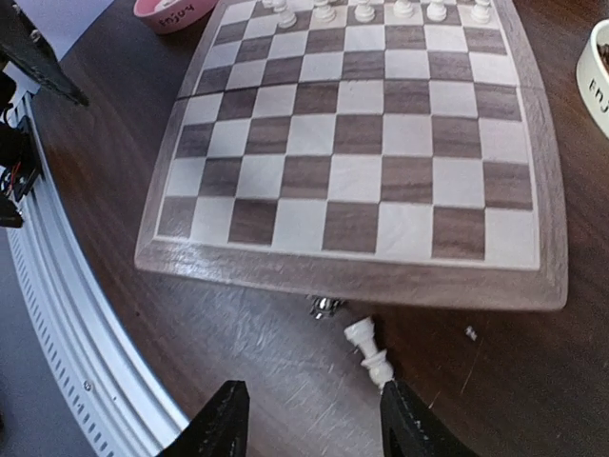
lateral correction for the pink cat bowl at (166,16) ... Left
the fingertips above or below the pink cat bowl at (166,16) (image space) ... Below
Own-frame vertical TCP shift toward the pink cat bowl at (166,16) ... Up
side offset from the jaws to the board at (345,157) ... 2.0 centimeters to the right
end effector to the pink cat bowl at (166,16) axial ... 30.4 centimeters
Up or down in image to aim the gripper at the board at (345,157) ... Up
